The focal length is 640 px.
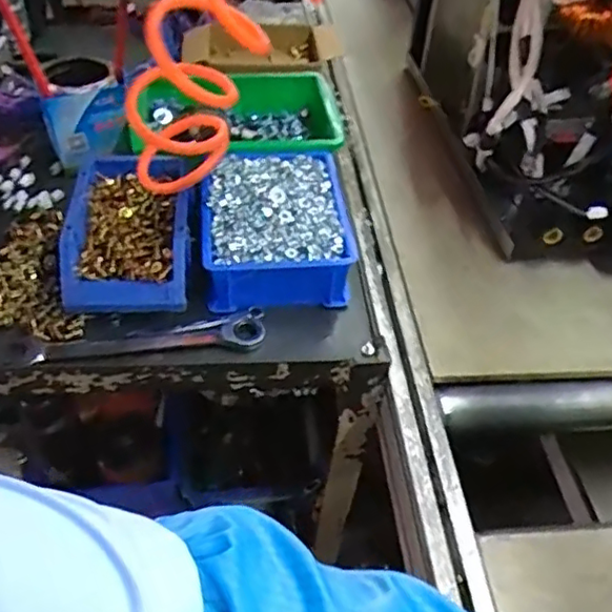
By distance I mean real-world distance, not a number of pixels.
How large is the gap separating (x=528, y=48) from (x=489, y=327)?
0.29 meters

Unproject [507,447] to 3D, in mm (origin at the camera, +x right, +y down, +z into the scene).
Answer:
(271, 191, 866)

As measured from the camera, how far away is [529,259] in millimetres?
729

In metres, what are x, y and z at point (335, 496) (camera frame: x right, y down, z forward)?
(0.036, 0.229, 0.768)

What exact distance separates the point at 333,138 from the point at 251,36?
0.31m

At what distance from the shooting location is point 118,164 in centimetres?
69.5

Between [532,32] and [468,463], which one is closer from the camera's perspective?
[532,32]

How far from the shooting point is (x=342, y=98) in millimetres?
995

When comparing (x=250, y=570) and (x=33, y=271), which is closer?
(x=250, y=570)

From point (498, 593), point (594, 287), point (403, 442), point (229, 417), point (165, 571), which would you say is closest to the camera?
point (165, 571)

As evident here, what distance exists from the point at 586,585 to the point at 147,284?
1.465 ft

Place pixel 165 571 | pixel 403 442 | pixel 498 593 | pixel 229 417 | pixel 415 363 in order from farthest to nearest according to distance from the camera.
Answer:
pixel 229 417
pixel 415 363
pixel 403 442
pixel 498 593
pixel 165 571

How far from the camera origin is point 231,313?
0.64m

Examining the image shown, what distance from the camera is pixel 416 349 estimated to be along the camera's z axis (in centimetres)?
64.5

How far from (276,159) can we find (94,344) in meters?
0.29

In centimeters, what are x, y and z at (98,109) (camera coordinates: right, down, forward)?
(-23.9, -22.6, 74.2)

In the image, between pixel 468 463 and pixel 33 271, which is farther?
pixel 468 463

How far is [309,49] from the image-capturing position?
3.306 feet

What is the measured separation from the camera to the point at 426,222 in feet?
2.52

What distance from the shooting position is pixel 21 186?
2.479ft

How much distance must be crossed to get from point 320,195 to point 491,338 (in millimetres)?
235

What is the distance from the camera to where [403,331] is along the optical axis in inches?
25.91

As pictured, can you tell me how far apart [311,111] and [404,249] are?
24.9cm
